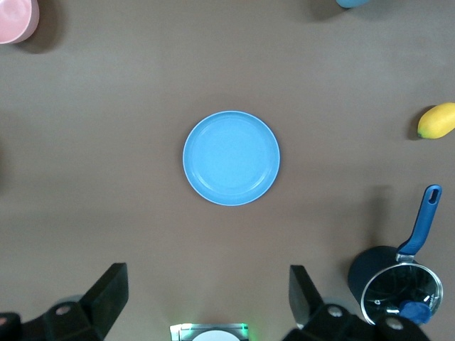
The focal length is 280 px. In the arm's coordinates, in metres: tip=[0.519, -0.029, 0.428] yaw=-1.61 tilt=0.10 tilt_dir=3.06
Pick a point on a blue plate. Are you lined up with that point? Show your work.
Blue plate: at (231, 150)
Where the gripper would land: (222, 157)
Error right in the image ≈ 0.019 m
Error up in the image ≈ 0.013 m
Image right, in the arm's axes = (cos(yaw), sin(yaw)) = (cos(-1.61), sin(-1.61)) = (-0.039, -0.999)
Image up, in the arm's axes = (-sin(yaw), cos(yaw)) = (0.999, -0.039)
Move = error right × image right + error up × image up = 0.019 × (-0.039, -0.999) + 0.013 × (0.999, -0.039) = (0.012, -0.019) m
New position = tip + move = (0.519, -0.029) + (0.012, -0.019) = (0.531, -0.048) m
Distance to move = √(0.012² + (-0.019)²) = 0.022 m
Lined up (within 0.02 m)? 0.022 ≥ 0.02, so no
